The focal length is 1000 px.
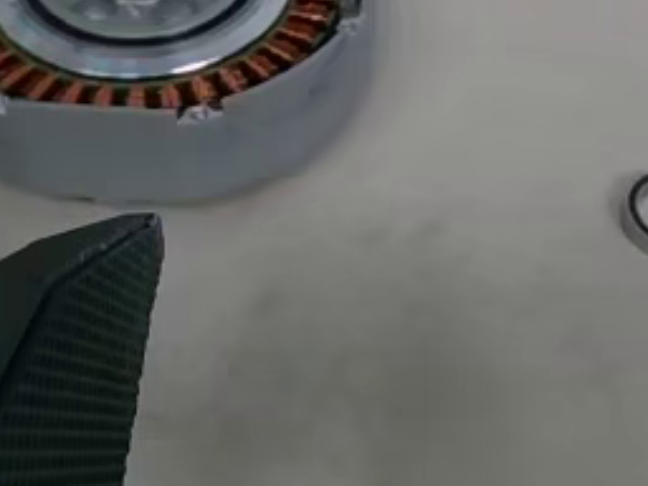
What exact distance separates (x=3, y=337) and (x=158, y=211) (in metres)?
0.106

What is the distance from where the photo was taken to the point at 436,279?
0.169 metres

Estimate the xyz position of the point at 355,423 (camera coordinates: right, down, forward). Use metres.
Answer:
(0.005, 0.027, 0.154)

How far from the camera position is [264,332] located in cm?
16.4

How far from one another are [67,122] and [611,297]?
3.75 inches

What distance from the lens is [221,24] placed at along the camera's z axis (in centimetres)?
18.2

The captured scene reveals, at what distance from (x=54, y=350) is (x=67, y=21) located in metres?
0.116

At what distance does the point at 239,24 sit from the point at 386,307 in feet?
0.193

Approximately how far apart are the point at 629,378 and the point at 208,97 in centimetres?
8.3

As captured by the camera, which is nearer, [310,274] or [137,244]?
[137,244]

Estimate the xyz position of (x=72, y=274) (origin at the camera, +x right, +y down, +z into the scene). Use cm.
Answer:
(-2.0, 0.2, 8.2)

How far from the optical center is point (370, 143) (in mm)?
185

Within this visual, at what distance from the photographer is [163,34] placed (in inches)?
7.03

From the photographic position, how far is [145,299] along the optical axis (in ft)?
0.330

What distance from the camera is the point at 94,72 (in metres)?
0.172

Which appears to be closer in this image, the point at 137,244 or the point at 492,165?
the point at 137,244

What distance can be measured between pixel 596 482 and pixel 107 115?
0.313 ft

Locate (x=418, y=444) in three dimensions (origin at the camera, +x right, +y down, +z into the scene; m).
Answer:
(0.014, 0.030, 0.152)

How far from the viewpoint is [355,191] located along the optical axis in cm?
17.9

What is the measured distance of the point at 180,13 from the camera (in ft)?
0.602
